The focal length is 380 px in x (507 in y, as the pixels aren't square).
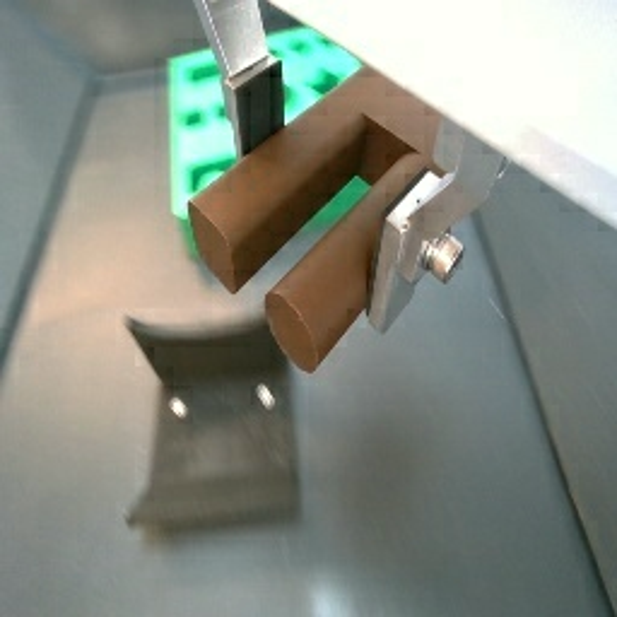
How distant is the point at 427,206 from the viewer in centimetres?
10.5

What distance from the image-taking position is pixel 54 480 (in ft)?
1.025

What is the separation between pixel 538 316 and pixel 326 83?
0.311 meters

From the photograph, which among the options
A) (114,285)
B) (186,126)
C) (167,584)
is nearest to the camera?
(167,584)

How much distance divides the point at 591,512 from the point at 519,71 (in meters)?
0.300

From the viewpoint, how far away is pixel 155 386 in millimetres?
345

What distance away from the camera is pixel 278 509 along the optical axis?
0.293m

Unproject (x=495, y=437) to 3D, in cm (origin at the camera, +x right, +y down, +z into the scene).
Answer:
(15.9, 7.9, 30.6)

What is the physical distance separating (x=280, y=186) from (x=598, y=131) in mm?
101

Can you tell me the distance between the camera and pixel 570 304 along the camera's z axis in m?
0.307

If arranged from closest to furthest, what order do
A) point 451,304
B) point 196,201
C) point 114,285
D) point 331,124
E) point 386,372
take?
point 196,201, point 331,124, point 386,372, point 451,304, point 114,285

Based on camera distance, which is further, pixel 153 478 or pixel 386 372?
pixel 386 372

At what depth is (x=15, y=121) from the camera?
0.466 metres

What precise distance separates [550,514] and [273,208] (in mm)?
281

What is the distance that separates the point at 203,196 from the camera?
0.138m

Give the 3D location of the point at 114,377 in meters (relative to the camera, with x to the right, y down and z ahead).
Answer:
(-0.176, 0.049, 0.352)

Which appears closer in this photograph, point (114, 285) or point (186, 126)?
point (114, 285)

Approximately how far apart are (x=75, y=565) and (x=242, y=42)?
30.4 centimetres

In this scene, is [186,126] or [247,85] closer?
[247,85]

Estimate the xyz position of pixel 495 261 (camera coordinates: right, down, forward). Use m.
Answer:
(0.193, -0.035, 0.371)

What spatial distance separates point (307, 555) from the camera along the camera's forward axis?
0.277m

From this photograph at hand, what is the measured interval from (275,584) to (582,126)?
0.280 meters

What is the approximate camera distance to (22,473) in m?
0.317
